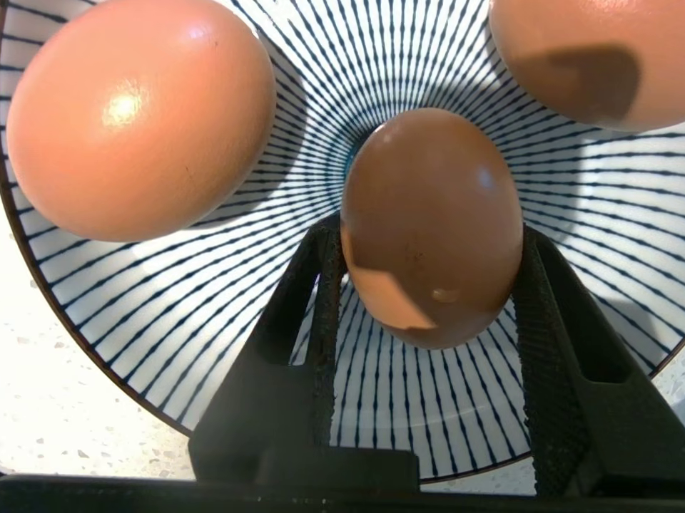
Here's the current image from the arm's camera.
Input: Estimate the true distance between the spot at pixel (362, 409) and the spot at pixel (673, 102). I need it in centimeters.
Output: 11.7 centimeters
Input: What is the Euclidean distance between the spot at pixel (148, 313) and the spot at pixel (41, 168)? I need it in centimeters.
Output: 5.1 centimeters
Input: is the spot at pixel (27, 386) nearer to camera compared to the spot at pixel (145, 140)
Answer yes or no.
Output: no
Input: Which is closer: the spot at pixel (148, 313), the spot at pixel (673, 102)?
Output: the spot at pixel (673, 102)
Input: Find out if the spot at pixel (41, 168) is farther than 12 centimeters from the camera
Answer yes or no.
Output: no
